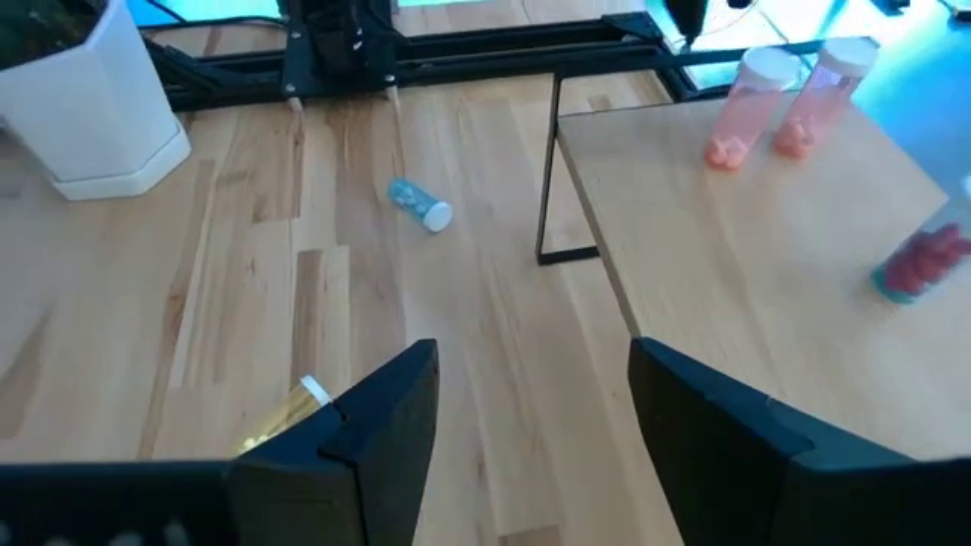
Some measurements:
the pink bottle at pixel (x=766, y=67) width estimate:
2.6 centimetres
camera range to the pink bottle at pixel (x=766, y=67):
24.7 centimetres
